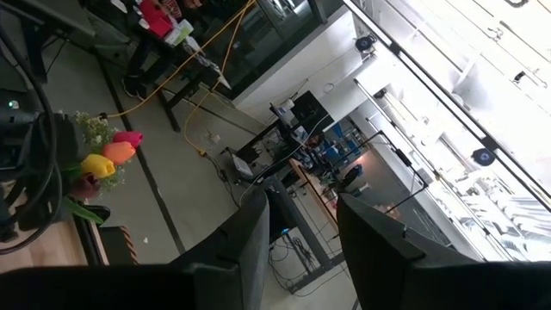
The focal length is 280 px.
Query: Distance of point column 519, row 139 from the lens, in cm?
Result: 317.4
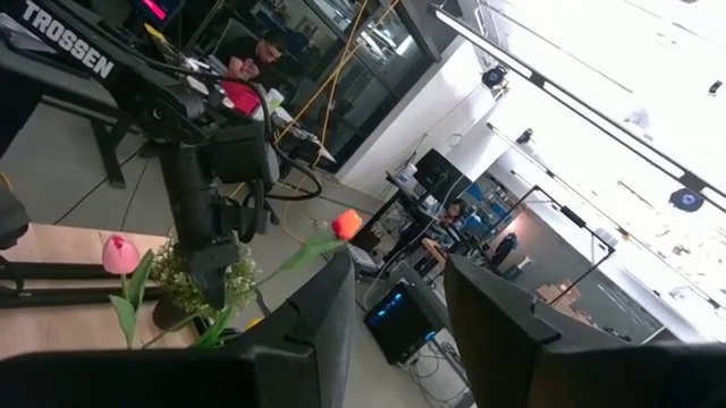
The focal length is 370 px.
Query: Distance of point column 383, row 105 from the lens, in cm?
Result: 527.2
